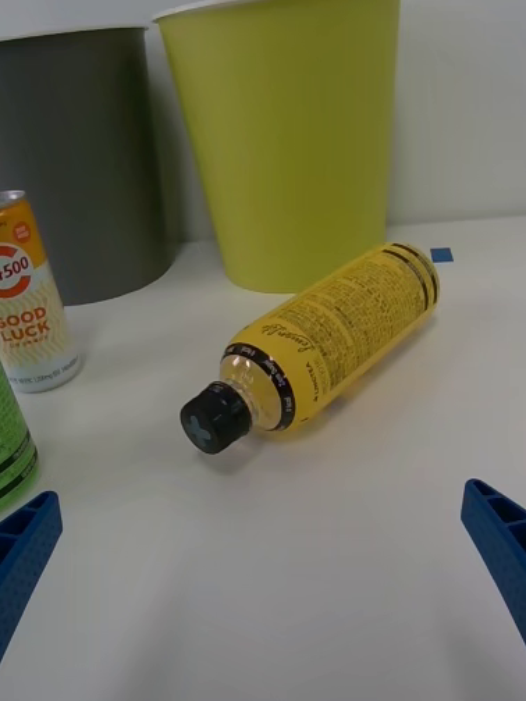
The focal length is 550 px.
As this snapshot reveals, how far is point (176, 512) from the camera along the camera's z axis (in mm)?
272

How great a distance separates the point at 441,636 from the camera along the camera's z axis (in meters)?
0.201

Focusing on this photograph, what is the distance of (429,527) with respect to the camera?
0.245 meters

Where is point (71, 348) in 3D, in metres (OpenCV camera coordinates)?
(-0.139, -0.002, 0.397)

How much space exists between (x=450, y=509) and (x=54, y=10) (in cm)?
59.1

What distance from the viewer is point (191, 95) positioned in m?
0.428

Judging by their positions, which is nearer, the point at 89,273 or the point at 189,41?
the point at 189,41

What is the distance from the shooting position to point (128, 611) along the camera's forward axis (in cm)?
22.7

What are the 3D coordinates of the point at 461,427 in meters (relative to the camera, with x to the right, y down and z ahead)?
(0.109, 0.043, 0.301)

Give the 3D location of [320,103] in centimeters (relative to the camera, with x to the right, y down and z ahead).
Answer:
(4.3, -18.4, 40.3)

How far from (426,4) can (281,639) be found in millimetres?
548

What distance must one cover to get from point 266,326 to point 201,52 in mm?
233

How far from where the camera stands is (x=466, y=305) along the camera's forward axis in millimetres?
426

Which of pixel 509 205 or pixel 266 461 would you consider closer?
pixel 266 461

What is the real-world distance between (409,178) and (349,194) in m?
0.177

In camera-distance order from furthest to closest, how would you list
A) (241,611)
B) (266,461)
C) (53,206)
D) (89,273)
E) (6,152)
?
(89,273) > (53,206) > (6,152) > (266,461) > (241,611)

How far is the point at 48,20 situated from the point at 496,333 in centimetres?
53.1

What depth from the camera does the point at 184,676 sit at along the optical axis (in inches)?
7.87

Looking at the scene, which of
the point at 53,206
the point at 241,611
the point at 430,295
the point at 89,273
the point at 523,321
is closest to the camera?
the point at 241,611

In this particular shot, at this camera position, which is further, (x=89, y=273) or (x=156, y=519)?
(x=89, y=273)

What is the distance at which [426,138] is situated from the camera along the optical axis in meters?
0.569

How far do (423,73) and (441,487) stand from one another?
0.444 meters

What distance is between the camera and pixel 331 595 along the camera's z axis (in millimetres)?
222
